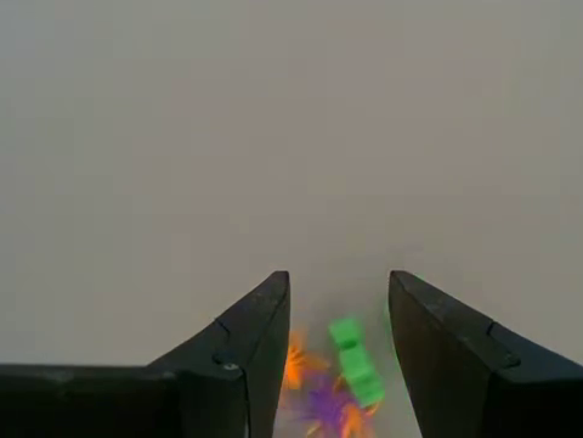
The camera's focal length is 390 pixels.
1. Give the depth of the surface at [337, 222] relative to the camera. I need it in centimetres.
17.7 centimetres
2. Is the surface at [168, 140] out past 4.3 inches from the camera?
yes
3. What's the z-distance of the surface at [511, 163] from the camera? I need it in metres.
0.173 metres
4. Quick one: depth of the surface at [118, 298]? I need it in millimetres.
182 millimetres
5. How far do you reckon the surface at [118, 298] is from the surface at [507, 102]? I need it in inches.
7.8 inches
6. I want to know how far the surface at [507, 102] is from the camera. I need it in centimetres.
17.7 centimetres
